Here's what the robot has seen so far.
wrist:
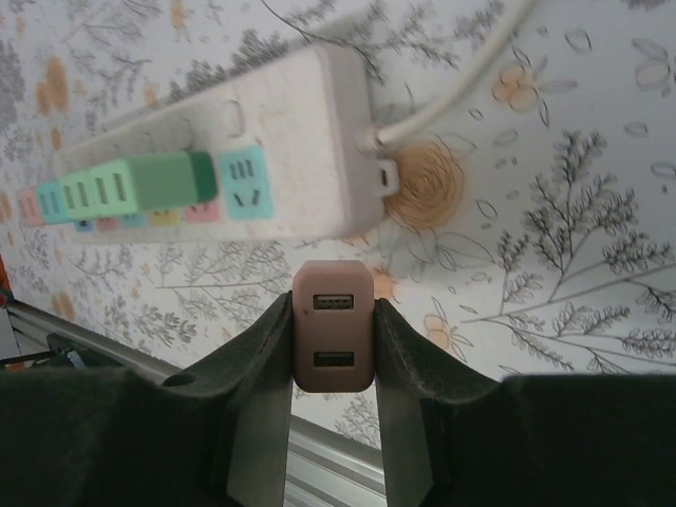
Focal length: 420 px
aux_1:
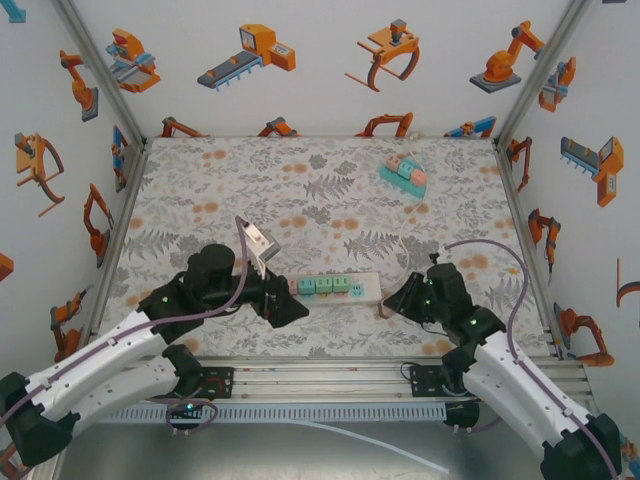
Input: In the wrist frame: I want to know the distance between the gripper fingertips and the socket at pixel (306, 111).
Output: 80 mm
